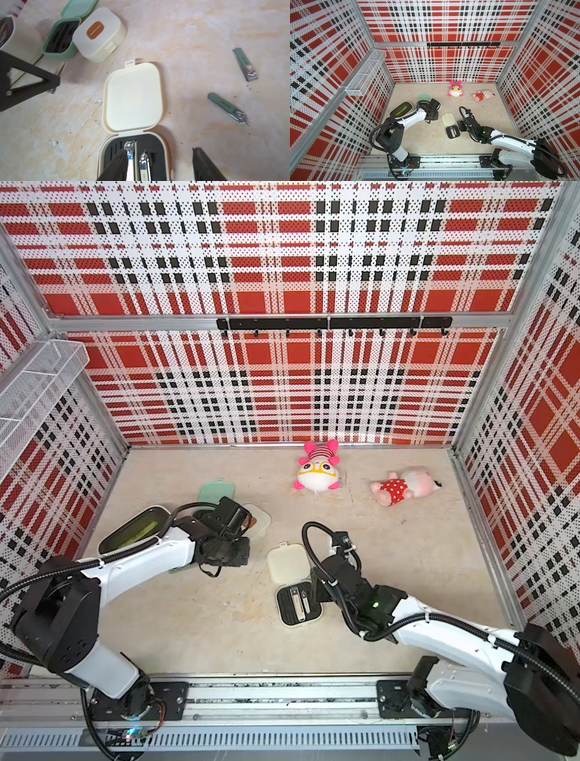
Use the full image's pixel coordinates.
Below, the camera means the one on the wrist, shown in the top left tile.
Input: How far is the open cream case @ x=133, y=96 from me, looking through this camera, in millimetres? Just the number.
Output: 240
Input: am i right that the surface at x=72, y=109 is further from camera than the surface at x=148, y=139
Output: yes
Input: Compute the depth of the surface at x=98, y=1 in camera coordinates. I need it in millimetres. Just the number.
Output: 400
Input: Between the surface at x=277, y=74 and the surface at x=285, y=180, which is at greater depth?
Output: surface at x=277, y=74
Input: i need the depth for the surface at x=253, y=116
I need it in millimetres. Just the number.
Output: 161
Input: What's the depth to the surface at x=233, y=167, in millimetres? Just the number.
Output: 153
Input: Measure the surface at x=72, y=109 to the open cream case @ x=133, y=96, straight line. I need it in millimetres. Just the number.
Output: 144
